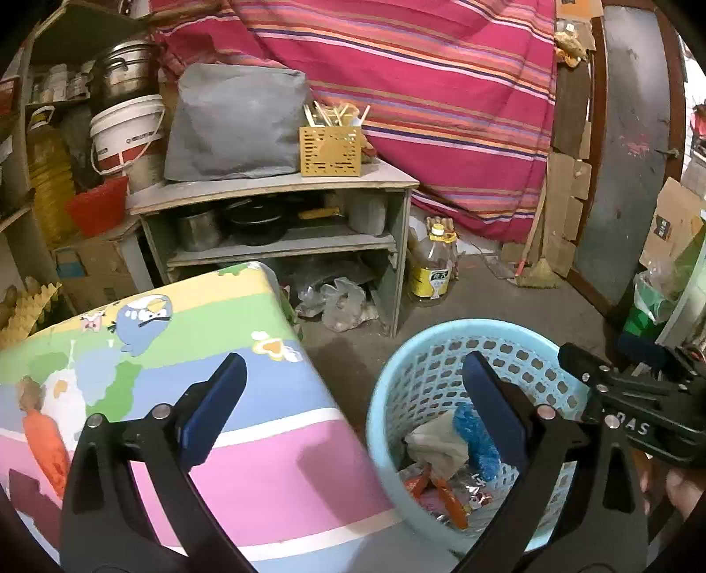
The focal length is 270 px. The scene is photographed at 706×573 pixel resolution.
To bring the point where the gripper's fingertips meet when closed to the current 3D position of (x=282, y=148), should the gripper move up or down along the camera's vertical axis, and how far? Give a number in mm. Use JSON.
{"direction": "up", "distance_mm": 386}

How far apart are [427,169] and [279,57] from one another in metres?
0.736

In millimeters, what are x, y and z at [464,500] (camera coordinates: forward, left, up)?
(242, -144, -282)

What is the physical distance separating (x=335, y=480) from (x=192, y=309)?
11.27 inches

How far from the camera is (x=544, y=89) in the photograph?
0.849 metres

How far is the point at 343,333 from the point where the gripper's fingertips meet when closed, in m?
0.877

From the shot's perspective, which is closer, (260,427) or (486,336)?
(260,427)

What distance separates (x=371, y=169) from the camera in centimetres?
76.4

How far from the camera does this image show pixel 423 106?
0.869 metres

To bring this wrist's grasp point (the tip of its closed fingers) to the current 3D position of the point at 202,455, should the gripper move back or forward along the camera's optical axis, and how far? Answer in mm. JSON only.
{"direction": "back", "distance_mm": 66}

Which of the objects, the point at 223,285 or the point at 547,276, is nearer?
the point at 223,285

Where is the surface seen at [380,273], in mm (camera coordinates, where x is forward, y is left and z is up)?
(973, -100, 25)

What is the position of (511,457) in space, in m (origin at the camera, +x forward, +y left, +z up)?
(0.061, -0.050, -0.055)

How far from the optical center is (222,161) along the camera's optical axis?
0.660 metres

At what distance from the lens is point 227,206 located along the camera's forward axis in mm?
763

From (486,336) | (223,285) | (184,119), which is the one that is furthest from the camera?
(184,119)

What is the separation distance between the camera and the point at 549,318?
3.437ft

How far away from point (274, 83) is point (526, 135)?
1167 millimetres

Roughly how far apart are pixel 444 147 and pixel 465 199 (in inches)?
10.73

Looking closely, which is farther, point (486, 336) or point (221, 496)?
point (486, 336)

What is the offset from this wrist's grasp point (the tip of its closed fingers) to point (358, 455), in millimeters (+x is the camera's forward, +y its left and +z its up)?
(55, -5, -104)

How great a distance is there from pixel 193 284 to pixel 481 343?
0.417 meters

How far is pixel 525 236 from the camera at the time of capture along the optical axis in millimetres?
1334

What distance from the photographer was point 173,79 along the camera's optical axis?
66.2 centimetres

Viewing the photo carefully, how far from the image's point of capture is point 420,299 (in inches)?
43.85

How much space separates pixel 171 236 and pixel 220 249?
0.595 feet

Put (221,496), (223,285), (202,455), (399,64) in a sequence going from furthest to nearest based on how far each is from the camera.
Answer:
(399,64) > (223,285) > (221,496) > (202,455)
